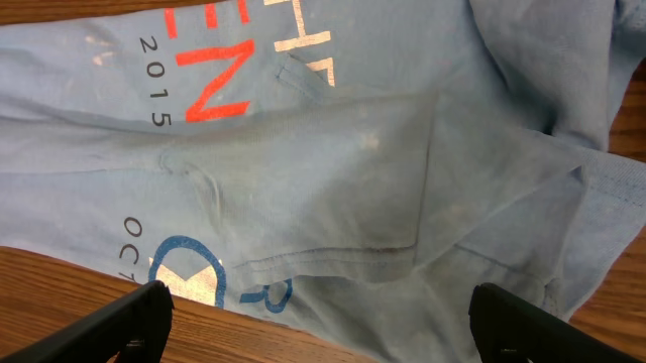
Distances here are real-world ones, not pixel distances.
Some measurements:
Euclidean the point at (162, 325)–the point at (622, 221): 0.186 m.
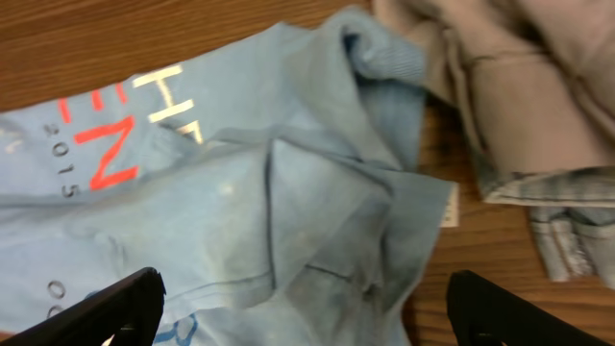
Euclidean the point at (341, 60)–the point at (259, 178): 0.081 m.
